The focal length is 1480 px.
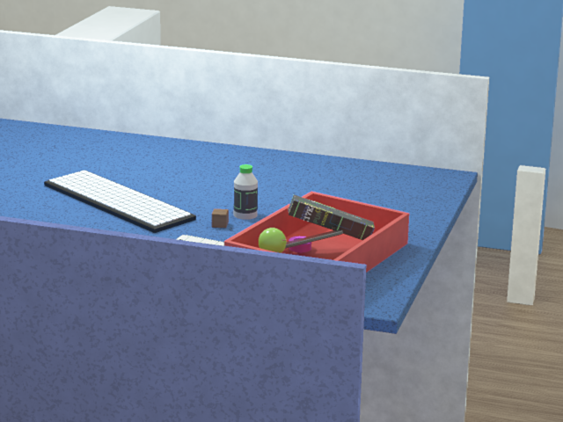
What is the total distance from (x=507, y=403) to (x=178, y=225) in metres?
1.48

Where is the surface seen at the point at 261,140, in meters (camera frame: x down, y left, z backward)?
(-0.194, 0.054, -4.042)

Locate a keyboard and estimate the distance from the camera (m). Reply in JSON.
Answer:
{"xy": [120, 201], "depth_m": 3.591}

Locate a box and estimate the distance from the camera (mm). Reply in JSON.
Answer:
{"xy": [330, 218], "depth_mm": 3318}

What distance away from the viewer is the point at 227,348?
2.72 meters

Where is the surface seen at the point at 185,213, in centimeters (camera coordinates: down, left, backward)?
(0.5, 23.0, -352.5)

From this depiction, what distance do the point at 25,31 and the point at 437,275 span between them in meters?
3.15

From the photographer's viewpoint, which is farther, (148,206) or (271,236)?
(148,206)

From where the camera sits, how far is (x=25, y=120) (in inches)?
166.73

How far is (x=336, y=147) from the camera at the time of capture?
398.5cm

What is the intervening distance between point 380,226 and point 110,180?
741 millimetres

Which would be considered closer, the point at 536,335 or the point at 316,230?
the point at 316,230

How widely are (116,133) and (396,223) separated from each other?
1.11 meters

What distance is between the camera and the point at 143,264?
2.71 metres

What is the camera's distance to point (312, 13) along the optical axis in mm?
5999

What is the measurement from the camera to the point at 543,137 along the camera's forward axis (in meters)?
5.46

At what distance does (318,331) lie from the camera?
104.49 inches

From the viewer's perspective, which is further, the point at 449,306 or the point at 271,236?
the point at 449,306

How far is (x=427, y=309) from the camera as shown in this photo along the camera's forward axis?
13.356 ft
